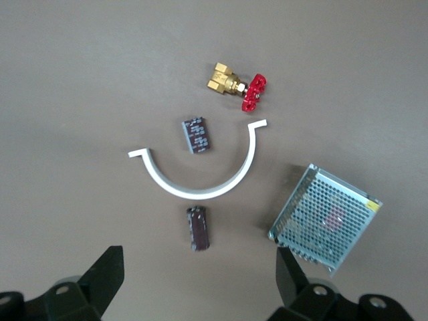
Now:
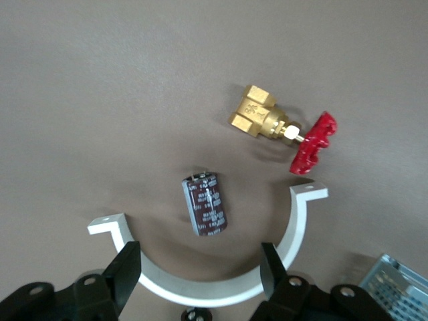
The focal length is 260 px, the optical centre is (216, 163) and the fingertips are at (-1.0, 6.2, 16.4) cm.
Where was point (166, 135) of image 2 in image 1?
[171, 97]
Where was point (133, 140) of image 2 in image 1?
[151, 102]
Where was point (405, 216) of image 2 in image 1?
[320, 137]
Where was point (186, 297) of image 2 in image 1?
[188, 194]
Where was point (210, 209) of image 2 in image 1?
[198, 136]
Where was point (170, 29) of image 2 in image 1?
[169, 34]
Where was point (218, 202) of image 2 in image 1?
[203, 132]
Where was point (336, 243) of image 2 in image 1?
[280, 160]
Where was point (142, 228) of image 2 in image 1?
[159, 156]
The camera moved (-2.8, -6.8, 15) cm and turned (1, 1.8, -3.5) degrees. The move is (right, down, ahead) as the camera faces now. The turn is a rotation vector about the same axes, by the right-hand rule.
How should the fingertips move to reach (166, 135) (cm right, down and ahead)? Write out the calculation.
Match in image 1: (171, 97)
Lens distortion: small
With the camera's turn undone = (171, 97) rotated by (-1, -1.8, 3.5) degrees = (167, 99)
Shift in y = 99 - 135 = -36 px
Pixels from centre = 99 - 163 = -64 px
Depth = (focal length * move down - pixels from centre * move ahead) / shift = (260 * (-6.8) - (-64) * 15) / (-36) = (-1768 - (-960)) / (-36) = -808 / (-36) = 22.4 cm
Right of the camera = (x - centre x) * depth / focal length = (166 - 216) * 22.4 / 260 = -4.3 cm
Down from the camera = (y - centre y) * depth / focal length = (135 - 163) * 22.4 / 260 = -2.4 cm
From the fingertips = (right, down, depth) - fingertips = (-4.3, -2.4, 22.4) - (-1.0, 6.2, 16.4) = (-3.3, -8.6, 6.0) cm
Would the fingertips close on that exact spot? no
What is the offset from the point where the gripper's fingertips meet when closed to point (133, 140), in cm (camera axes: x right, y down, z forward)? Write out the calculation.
Match in image 1: (151, 102)
Lens distortion: small
With the camera's turn undone = (151, 102) rotated by (-1, -1.8, 3.5) degrees = (146, 102)
Shift in y = 102 - 140 = -38 px
Pixels from centre = 102 - 163 = -61 px
Depth = (focal length * move down - pixels from centre * move ahead) / shift = (260 * (-6.8) - (-61) * 15) / (-38) = (-1768 - (-915)) / (-38) = -853 / (-38) = 22.4 cm
Right of the camera = (x - centre x) * depth / focal length = (133 - 216) * 22.4 / 260 = -7.2 cm
Down from the camera = (y - centre y) * depth / focal length = (140 - 163) * 22.4 / 260 = -2.0 cm
From the fingertips = (right, down, depth) - fingertips = (-7.2, -2.0, 22.4) - (-1.0, 6.2, 16.4) = (-6.2, -8.2, 6.0) cm
Would the fingertips close on that exact spot? no
